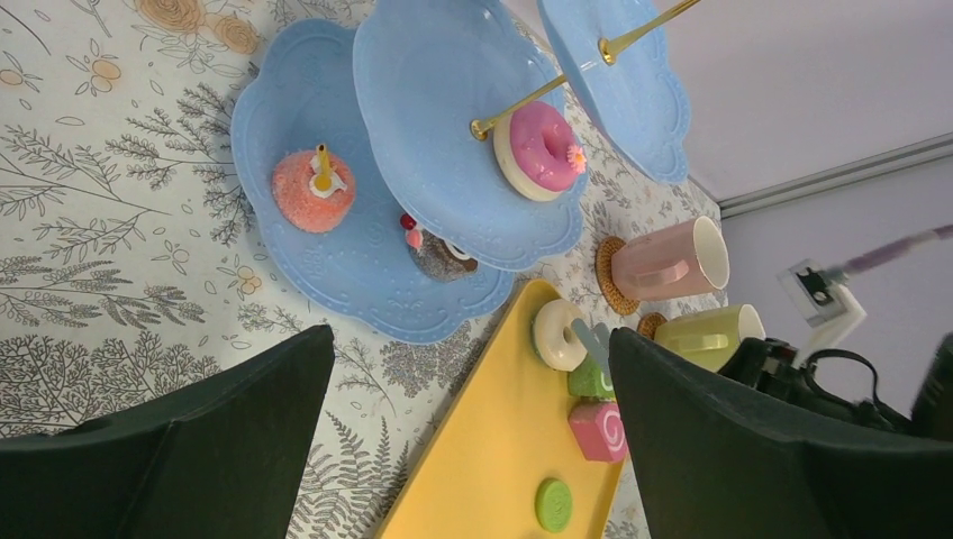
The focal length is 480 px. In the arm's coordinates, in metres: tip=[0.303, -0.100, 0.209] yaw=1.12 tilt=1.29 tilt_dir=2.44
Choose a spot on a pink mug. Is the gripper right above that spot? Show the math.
Pink mug: pixel (669, 261)
Where the gripper would land: (253, 383)
Offset right in the image: about 0.370 m
Offset up in the image: about 0.146 m
Image right, in the arm's axes = (cos(yaw), sin(yaw)) = (cos(1.12), sin(1.12)) = (0.436, 0.900)
Image up, in the arm's axes = (-sin(yaw), cos(yaw)) = (-0.900, 0.436)
Move = offset right * image right + offset up * image up = 0.370 * (0.436, 0.900) + 0.146 * (-0.900, 0.436) = (0.030, 0.397) m
Goal = tip + move = (0.303, -0.100) + (0.030, 0.397) = (0.333, 0.297) m
Length of the move = sqrt(0.030^2 + 0.397^2) = 0.398 m
Lined up (within 0.02 m)? 0.398 >= 0.02, so no
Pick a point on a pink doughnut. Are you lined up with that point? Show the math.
Pink doughnut: pixel (539, 148)
Where the gripper would land: (253, 383)
Offset right in the image: about 0.114 m
Offset up in the image: about 0.148 m
Image right, in the arm's axes = (cos(yaw), sin(yaw)) = (cos(1.12), sin(1.12)) = (0.436, 0.900)
Image up, in the arm's axes = (-sin(yaw), cos(yaw)) = (-0.900, 0.436)
Move = offset right * image right + offset up * image up = 0.114 * (0.436, 0.900) + 0.148 * (-0.900, 0.436) = (-0.083, 0.167) m
Goal = tip + move = (0.303, -0.100) + (-0.083, 0.167) = (0.220, 0.067) m
Length of the move = sqrt((-0.083)^2 + 0.167^2) = 0.186 m
Lined up (within 0.02 m)? 0.186 >= 0.02, so no
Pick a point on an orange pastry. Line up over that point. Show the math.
Orange pastry: pixel (314, 191)
Where the gripper would land: (253, 383)
Offset right in the image: about 0.007 m
Offset up in the image: about 0.118 m
Image right, in the arm's axes = (cos(yaw), sin(yaw)) = (cos(1.12), sin(1.12)) = (0.436, 0.900)
Image up, in the arm's axes = (-sin(yaw), cos(yaw)) = (-0.900, 0.436)
Move = offset right * image right + offset up * image up = 0.007 * (0.436, 0.900) + 0.118 * (-0.900, 0.436) = (-0.103, 0.058) m
Goal = tip + move = (0.303, -0.100) + (-0.103, 0.058) = (0.200, -0.042) m
Length of the move = sqrt((-0.103)^2 + 0.058^2) = 0.118 m
Already lined up (within 0.02 m)? 0.118 >= 0.02, so no
